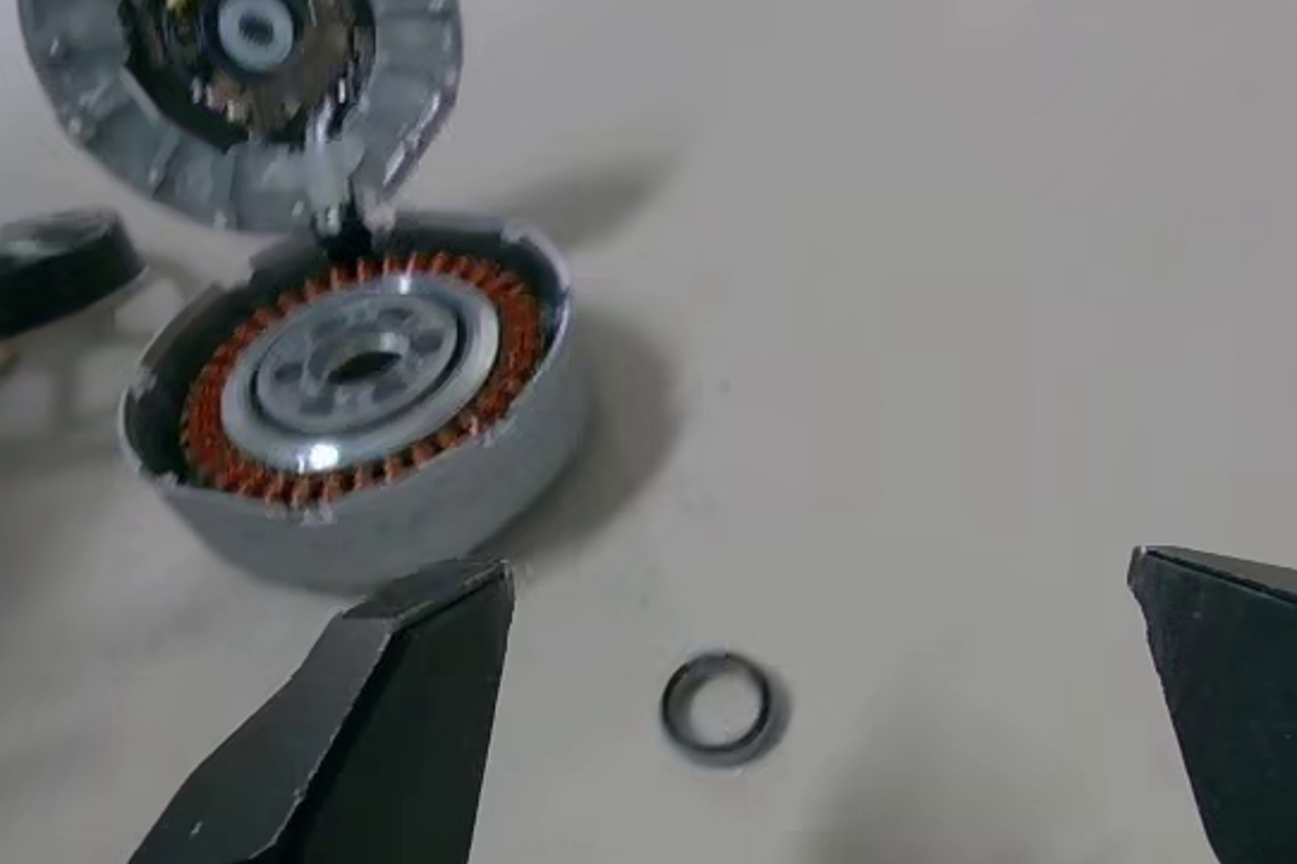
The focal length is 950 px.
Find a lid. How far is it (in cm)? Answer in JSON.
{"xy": [206, 44], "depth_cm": 21.5}
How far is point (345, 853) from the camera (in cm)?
6.4
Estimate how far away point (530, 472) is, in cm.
18.9
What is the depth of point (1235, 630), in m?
0.08
